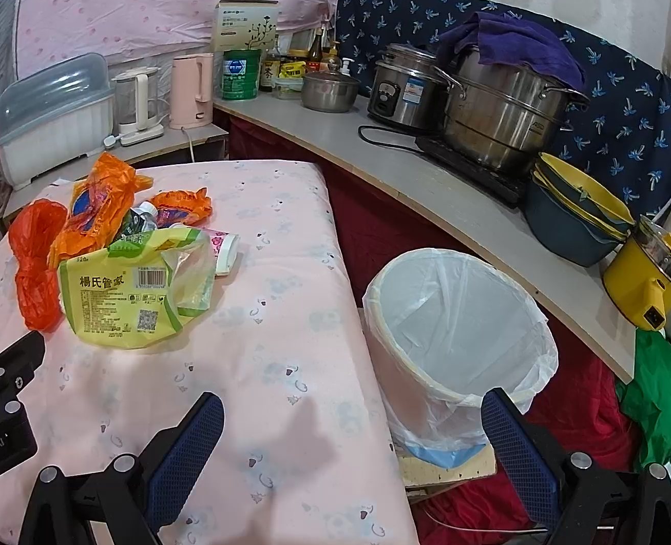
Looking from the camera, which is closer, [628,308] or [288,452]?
[288,452]

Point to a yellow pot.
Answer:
(650, 274)

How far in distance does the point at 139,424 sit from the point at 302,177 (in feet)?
1.59

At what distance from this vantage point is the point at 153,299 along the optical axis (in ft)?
0.90

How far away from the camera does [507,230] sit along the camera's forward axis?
51.0 centimetres

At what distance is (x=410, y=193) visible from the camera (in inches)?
20.94

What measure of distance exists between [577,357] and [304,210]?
1.788ft

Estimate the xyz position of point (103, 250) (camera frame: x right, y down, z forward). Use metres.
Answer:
(-0.215, -0.026, 0.237)

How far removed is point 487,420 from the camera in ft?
0.30

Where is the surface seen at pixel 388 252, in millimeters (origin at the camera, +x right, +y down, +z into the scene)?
(124, -49, 742)

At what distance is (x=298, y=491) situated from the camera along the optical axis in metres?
0.20

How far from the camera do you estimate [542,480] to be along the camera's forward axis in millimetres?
55

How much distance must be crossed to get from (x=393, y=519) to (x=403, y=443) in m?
0.16

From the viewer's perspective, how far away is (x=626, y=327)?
37.6 cm

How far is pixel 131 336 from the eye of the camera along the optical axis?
25.9cm

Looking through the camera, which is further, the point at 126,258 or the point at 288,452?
the point at 126,258

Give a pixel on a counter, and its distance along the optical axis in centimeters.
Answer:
(455, 207), 52.6 centimeters

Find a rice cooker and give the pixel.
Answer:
(404, 89)

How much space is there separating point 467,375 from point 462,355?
37 mm

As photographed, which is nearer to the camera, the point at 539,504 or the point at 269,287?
the point at 539,504
